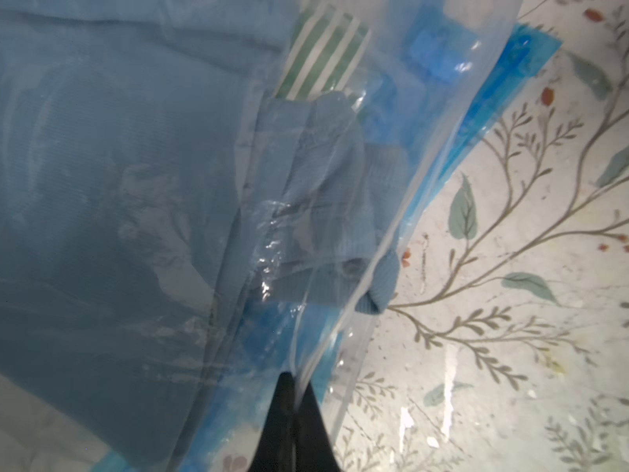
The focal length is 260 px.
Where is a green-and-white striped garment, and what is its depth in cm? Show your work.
Pixel: (330, 40)
Endpoints: (292, 45), (353, 71)
Size in the image = sqrt((353 - 292)**2 + (71 - 45)**2) = 66 px
Physical size ~ 3.2 cm
Depth = focal length * physical size / size in the image = 260 * 3.2 / 66 = 12.6 cm
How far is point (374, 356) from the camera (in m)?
0.133
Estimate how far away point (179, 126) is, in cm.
12.5
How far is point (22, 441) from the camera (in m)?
0.145
